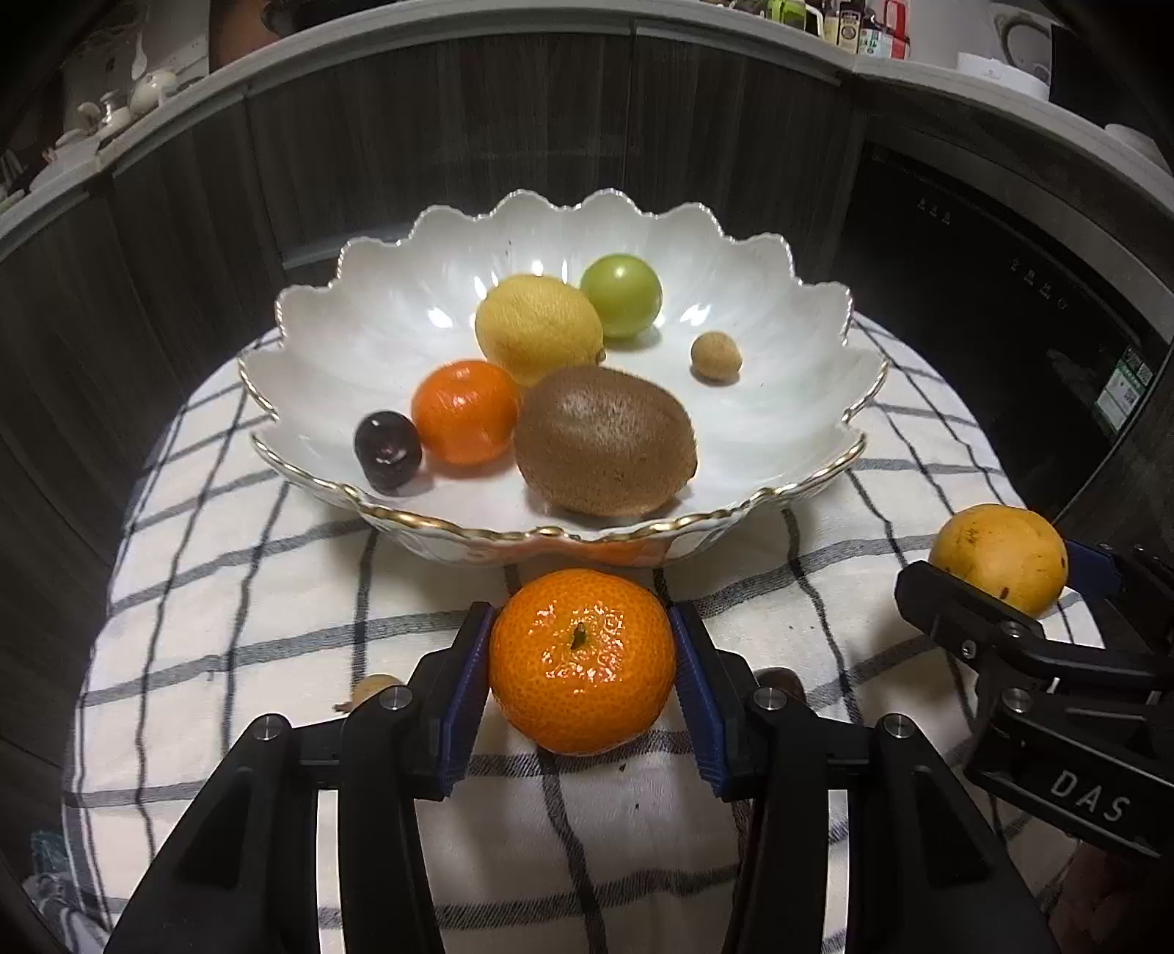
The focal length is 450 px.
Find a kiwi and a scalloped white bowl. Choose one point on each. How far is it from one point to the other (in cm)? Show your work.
Kiwi: pixel (606, 440), depth ≈ 14.2 cm
Scalloped white bowl: pixel (770, 412), depth ≈ 20.3 cm
Gap in the image plane ≈ 8.7 cm
Depth gap = 20.3 - 14.2 = 6.1 cm
Distance = sqrt(gap in the image plane^2 + depth gap^2) = sqrt(8.7^2 + 6.1^2) = 10.6 cm
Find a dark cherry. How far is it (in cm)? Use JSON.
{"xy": [387, 450], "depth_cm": 15.4}
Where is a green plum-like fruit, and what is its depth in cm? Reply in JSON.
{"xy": [620, 295], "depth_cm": 22.2}
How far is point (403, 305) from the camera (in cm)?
24.5
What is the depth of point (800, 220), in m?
0.637
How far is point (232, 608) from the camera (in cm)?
14.7
